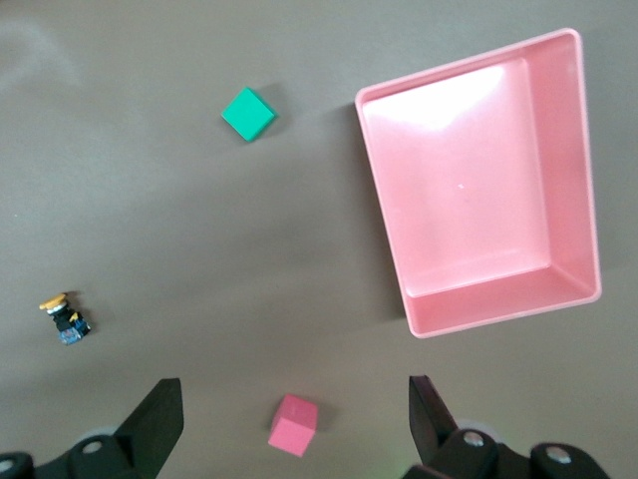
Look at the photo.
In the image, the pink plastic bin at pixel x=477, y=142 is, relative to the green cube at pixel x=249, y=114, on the right.
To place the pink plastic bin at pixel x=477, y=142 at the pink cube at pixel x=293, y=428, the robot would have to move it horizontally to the left in the image.
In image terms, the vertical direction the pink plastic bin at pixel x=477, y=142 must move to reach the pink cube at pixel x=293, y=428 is down.
